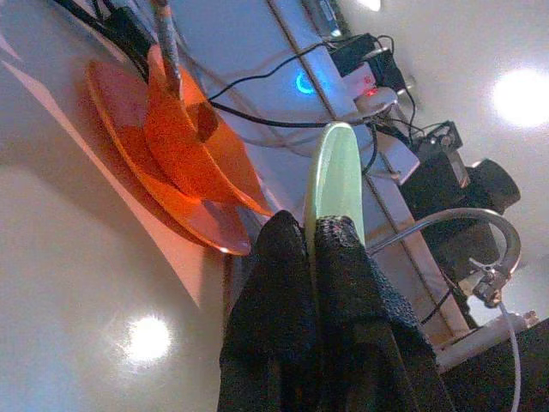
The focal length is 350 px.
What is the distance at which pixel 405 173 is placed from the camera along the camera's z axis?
56.8 centimetres

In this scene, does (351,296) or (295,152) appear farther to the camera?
(295,152)

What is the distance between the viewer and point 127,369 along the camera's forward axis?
0.16 metres

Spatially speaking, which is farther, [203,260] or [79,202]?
[203,260]

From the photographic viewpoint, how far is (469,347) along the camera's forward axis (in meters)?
0.64

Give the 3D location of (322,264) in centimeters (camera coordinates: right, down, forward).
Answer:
(1.0, 1.1, 7.4)

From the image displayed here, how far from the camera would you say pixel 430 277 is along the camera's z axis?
0.66 meters

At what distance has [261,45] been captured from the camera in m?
0.50

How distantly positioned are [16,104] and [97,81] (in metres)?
0.08

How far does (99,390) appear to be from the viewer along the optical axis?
0.452ft

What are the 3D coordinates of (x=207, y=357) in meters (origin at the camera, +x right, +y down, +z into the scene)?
(-0.042, 0.089, 0.213)

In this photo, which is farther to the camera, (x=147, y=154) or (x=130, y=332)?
(x=147, y=154)

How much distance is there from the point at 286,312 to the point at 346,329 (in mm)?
11

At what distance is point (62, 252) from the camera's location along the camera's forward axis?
0.16 meters

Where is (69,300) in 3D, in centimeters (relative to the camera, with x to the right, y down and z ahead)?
(-8.8, 3.8, 14.7)

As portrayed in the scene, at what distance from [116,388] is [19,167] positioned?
0.363ft

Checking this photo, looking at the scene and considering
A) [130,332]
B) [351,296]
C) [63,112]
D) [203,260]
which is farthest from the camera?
[203,260]

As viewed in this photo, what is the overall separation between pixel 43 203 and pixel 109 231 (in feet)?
0.13

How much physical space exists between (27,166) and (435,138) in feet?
2.55

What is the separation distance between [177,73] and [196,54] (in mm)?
283

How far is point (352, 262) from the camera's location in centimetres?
7.2

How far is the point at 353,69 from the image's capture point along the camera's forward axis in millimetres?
571

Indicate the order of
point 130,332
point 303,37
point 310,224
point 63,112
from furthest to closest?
point 303,37
point 63,112
point 130,332
point 310,224
